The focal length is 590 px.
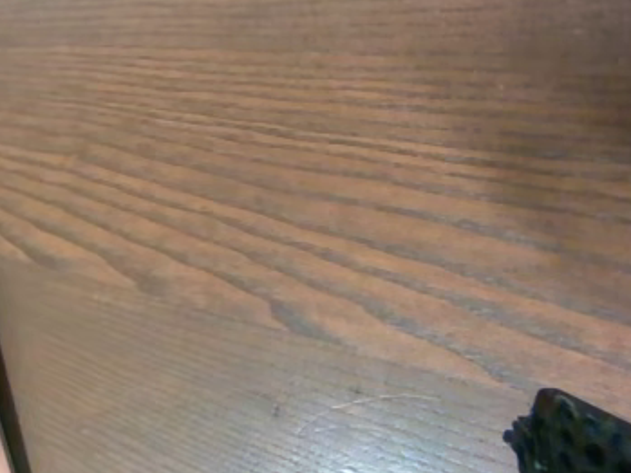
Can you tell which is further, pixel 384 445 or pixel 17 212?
pixel 17 212

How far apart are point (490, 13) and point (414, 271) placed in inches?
4.41

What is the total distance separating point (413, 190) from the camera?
0.260m

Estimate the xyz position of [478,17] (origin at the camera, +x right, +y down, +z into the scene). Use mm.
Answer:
(66, -92, 263)

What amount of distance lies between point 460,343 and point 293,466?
0.088 metres

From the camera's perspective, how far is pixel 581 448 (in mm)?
85

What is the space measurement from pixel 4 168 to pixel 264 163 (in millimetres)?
193

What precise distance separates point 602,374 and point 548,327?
0.023 m

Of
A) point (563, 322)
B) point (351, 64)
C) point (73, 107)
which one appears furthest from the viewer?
point (73, 107)

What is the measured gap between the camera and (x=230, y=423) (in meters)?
0.271

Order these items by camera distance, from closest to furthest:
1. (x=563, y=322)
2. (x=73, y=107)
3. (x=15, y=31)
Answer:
(x=563, y=322) < (x=73, y=107) < (x=15, y=31)

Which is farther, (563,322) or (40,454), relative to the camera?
(40,454)

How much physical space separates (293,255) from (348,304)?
0.112ft

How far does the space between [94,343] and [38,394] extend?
51mm

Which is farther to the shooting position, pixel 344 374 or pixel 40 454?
pixel 40 454

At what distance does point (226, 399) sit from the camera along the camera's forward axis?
0.895 ft

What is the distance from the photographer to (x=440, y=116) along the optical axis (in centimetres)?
26.1

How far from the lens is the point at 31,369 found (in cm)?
32.2

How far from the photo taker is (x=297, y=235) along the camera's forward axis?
0.275 metres

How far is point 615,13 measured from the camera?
0.244 meters

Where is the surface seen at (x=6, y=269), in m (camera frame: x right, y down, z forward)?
(-0.195, 0.021, 0.344)

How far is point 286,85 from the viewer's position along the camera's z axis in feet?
0.956

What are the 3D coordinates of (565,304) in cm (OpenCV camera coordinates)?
(8.9, 2.5, 23.2)
